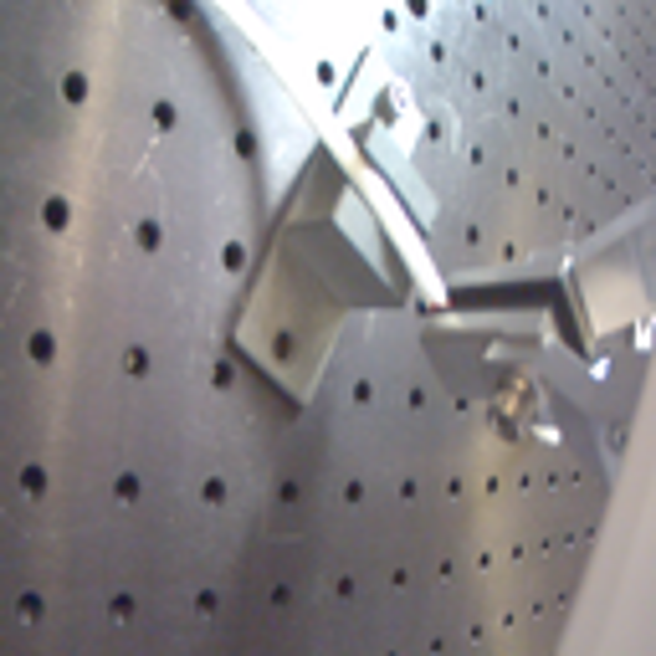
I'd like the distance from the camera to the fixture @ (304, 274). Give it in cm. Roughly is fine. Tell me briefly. The fixture @ (304, 274) is at a depth of 16 centimeters.
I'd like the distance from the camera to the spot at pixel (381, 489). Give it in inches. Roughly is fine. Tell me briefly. The range from the camera to the spot at pixel (381, 489) is 7 inches.
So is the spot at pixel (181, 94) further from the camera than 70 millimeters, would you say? Yes
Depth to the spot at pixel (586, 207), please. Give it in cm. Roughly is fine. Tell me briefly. The depth of the spot at pixel (586, 207) is 26 centimeters.
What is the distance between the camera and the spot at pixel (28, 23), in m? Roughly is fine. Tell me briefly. From where the picture was taken, the spot at pixel (28, 23) is about 0.11 meters away.
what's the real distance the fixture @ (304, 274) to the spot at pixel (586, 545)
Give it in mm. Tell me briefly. The 3D distance between the fixture @ (304, 274) and the spot at pixel (586, 545) comes to 215 millimeters.
